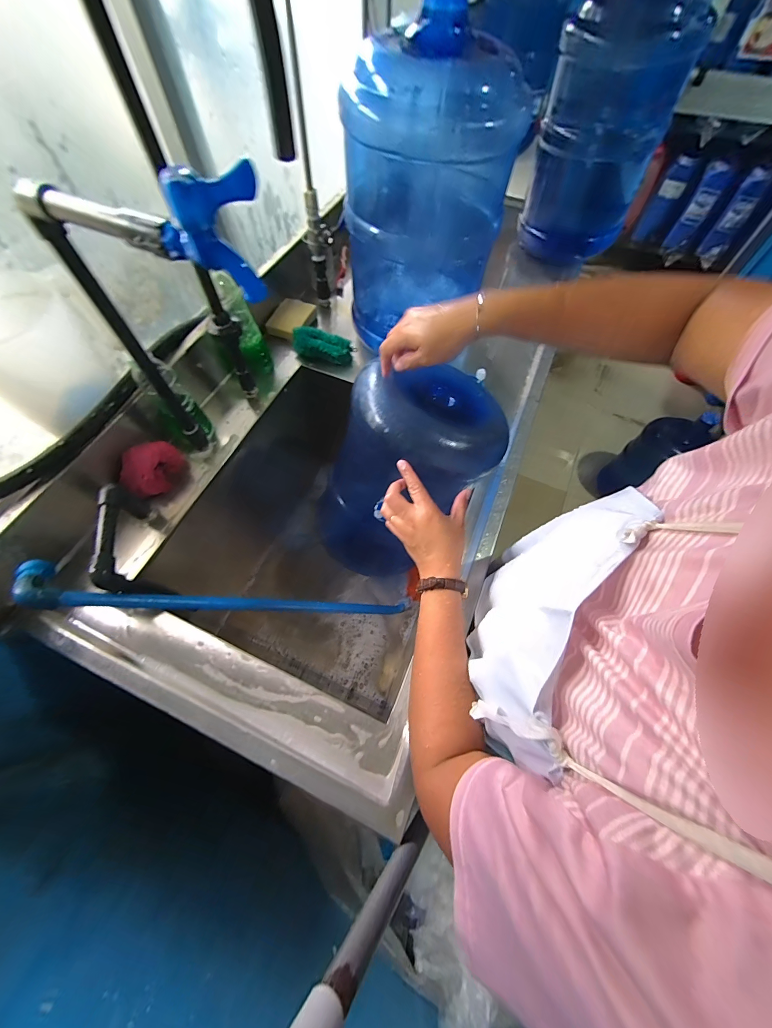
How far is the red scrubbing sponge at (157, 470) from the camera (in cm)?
56.3
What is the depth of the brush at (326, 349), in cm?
71.1
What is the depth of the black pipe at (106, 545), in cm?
47.3
